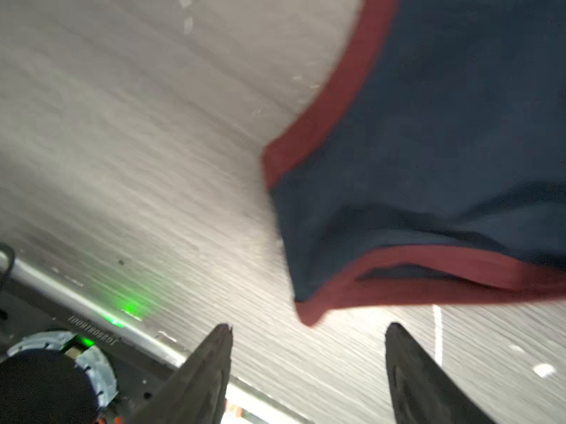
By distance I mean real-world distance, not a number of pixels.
**Can you estimate how far the spot at pixel (385,282) is from the spot at pixel (148,163)?**
About 15.9 cm.

**distance camera the spot at pixel (304,112)**
About 13.3 cm.

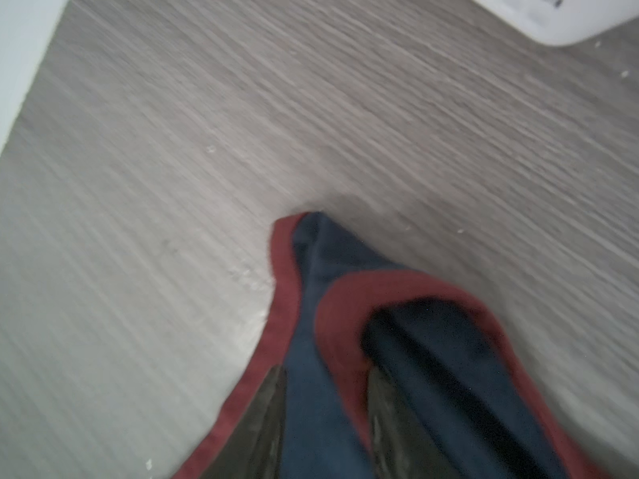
**Can you estimate how far the spot at pixel (221,263) is from the spot at pixel (185,261)?**
About 2.4 cm.

**distance camera the spot at pixel (185,261)**
About 15.7 cm.

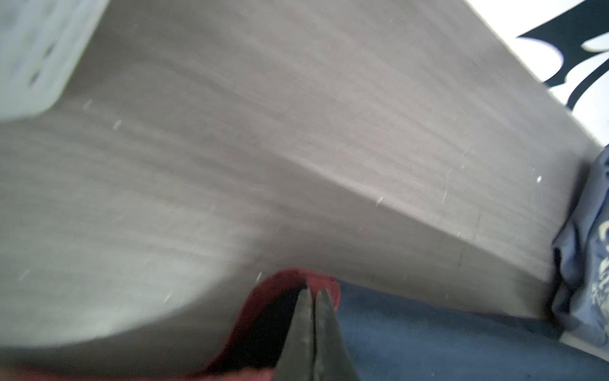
**Can you estimate how far the spot at pixel (123,269) is from the spot at pixel (145,179)?**
About 5.0 cm.

**distance camera the spot at pixel (145,179)**
About 12.4 cm.

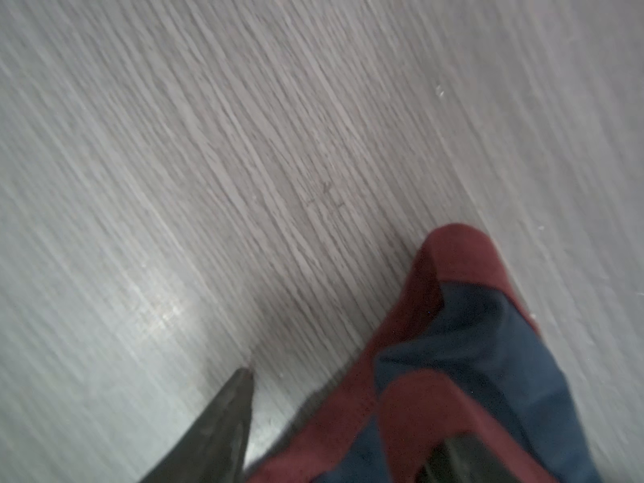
**Can you estimate how far the spot at pixel (50,156) is from the spot at pixel (234,451)?**
About 10.6 cm.

**distance camera the spot at pixel (380,225)**
About 10.7 cm.

